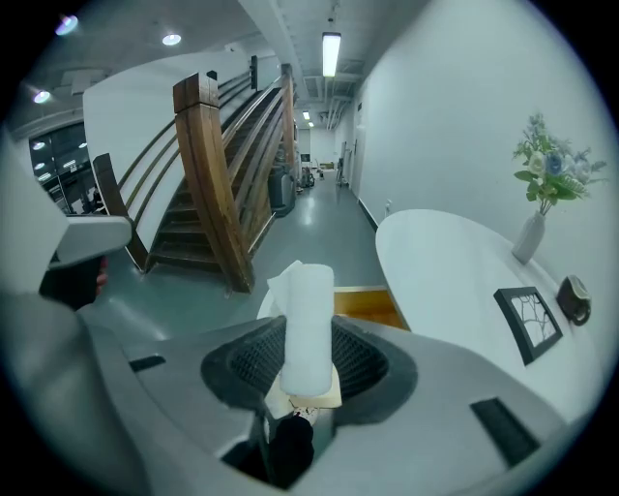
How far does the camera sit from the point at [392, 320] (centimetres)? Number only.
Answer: 33.1
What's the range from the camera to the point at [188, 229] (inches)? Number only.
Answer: 49.9
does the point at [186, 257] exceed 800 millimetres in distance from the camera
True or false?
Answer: true
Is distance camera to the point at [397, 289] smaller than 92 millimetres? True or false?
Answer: false
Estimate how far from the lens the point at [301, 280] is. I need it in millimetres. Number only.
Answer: 105
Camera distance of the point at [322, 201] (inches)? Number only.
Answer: 101.2
